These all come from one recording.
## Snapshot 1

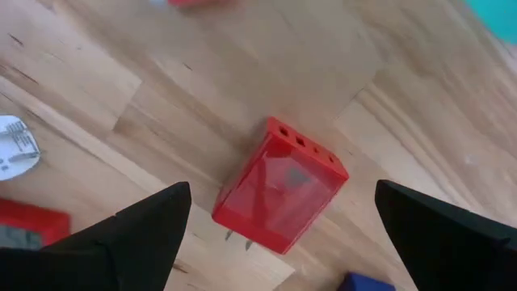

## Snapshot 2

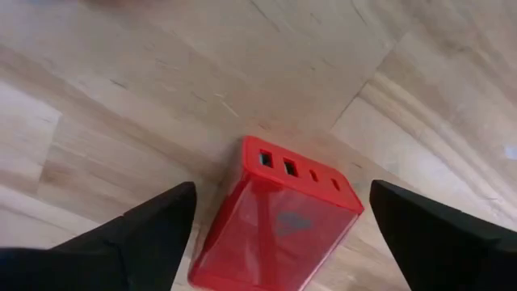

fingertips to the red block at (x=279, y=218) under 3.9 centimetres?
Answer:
yes
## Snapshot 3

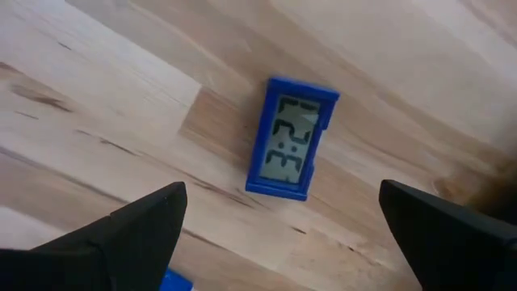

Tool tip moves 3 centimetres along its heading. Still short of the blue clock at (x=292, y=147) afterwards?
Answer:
yes
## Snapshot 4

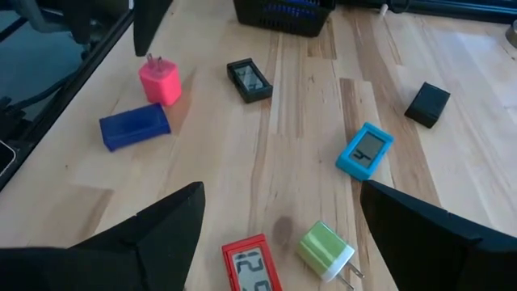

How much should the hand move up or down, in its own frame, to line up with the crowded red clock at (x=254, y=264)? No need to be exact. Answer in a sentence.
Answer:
The up/down offset of the crowded red clock at (x=254, y=264) from the tool axis, in the gripper frame, is 10 centimetres down.
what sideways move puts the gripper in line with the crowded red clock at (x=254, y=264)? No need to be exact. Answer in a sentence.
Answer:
The left/right displacement of the crowded red clock at (x=254, y=264) relative to the tool tip is 2 centimetres left.
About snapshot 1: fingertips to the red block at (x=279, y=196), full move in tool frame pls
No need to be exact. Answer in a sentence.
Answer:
For the jaws to reach the red block at (x=279, y=196), they need to travel 0 centimetres left, 1 centimetre down and 2 centimetres forward.
